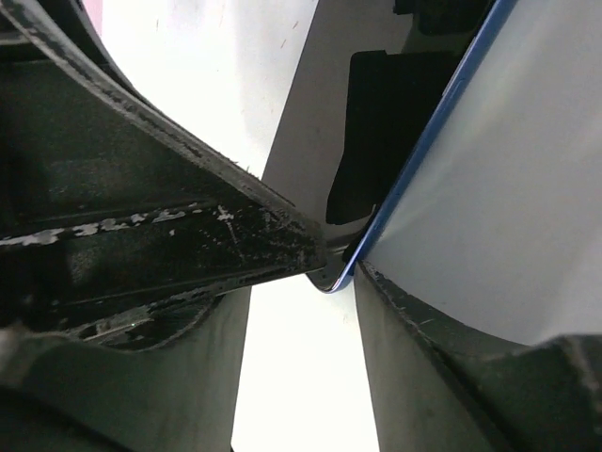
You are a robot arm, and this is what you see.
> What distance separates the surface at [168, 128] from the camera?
8.2 cm
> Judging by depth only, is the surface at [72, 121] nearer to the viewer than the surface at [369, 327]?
Yes
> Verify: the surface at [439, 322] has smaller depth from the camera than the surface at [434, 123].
Yes
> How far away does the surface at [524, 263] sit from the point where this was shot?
10.7 cm
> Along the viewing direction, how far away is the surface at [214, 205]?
9.0 cm
